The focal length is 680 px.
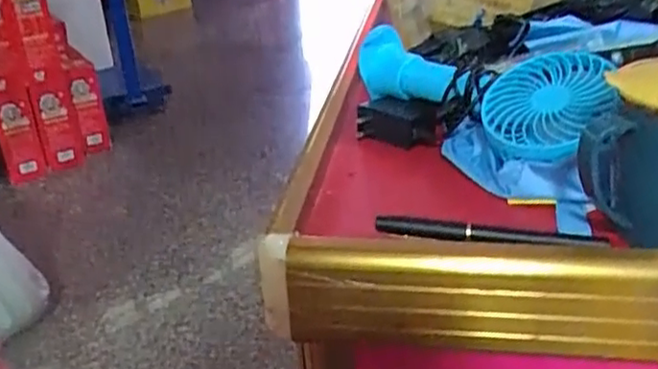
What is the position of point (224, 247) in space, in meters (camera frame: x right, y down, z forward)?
(-0.234, 0.142, 1.550)

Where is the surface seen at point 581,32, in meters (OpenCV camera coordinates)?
(0.219, -0.132, 0.581)

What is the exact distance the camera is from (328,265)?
1.302 feet

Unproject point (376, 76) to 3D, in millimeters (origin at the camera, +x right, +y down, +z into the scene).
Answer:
(41, -94, 587)

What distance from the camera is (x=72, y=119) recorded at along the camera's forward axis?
183.0 centimetres

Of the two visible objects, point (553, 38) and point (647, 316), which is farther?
point (553, 38)

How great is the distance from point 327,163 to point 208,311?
0.98 metres

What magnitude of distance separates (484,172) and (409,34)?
0.646ft

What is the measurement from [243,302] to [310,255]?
40.62 inches

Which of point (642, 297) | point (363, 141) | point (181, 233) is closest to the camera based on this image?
point (642, 297)

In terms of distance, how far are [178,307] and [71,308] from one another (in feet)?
0.77

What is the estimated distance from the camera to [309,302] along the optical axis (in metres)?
0.41

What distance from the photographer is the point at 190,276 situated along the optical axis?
1499 millimetres

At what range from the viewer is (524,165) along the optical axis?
0.47 meters

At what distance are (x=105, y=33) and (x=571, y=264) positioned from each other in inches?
78.31

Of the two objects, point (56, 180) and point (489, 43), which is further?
point (56, 180)

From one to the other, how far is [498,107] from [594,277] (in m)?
0.18

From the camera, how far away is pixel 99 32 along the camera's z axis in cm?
208.6

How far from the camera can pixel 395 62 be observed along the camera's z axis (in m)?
0.57

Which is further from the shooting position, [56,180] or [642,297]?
[56,180]

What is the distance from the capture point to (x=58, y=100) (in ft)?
5.79

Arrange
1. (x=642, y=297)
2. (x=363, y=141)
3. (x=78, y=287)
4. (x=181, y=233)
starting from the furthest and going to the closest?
(x=181, y=233)
(x=78, y=287)
(x=363, y=141)
(x=642, y=297)

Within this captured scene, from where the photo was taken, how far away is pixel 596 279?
37.4 centimetres
